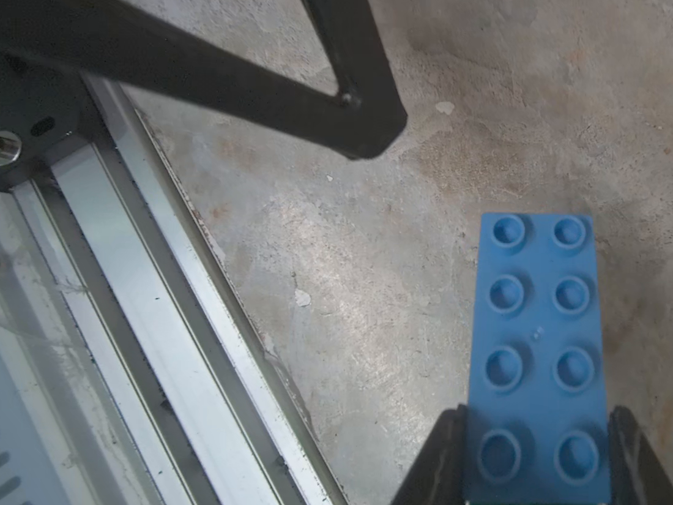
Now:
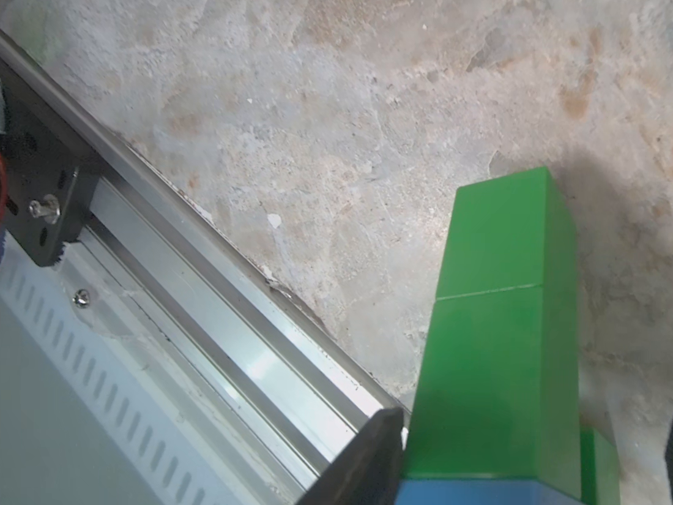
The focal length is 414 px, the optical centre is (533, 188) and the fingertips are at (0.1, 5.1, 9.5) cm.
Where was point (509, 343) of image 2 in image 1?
out of view
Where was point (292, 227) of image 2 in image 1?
[319, 313]
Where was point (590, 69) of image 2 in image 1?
[629, 325]
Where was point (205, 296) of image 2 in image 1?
[172, 332]
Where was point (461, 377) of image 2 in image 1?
out of view
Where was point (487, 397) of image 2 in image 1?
out of view
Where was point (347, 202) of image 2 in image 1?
[391, 320]
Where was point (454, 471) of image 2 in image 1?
out of view
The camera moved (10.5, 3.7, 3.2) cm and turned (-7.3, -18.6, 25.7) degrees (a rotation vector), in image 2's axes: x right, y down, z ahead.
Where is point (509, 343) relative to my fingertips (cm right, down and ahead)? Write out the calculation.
Match in image 1: out of view, so can't triangulate
Estimated depth: about 9.9 cm
Right of the camera: about -0.6 cm
Down from the camera: about 3.5 cm
From the fingertips = (right, down, depth) - fingertips = (-0.6, 3.5, 9.9) - (0.1, 5.1, 9.5) = (-0.7, -1.6, 0.4) cm
Would closing now pinch that exact spot? maybe
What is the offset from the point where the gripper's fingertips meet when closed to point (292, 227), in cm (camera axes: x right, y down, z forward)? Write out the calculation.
Match in image 1: (319, 313)
Lens distortion: small
Without the rotation = (319, 313) rotated by (7.3, 18.6, -25.7) degrees = (524, 293)
Shift in x = 524 - 292 = 232 px
Pixels from centre = 524 - 533 = -9 px
Depth = (focal length * move right - pixels from centre * move ahead) / shift = (414 * 10.5 - (-9) * 3.2) / 232 = (4347 - (-28.8)) / 232 = 4375.8 / 232 = 18.9 cm
Right of the camera: about -11.0 cm
Down from the camera: about 1.6 cm
From the fingertips = (right, down, depth) - fingertips = (-11.0, 1.6, 18.9) - (0.1, 5.1, 9.5) = (-11.1, -3.5, 9.4) cm
Would closing now pinch that exact spot? no
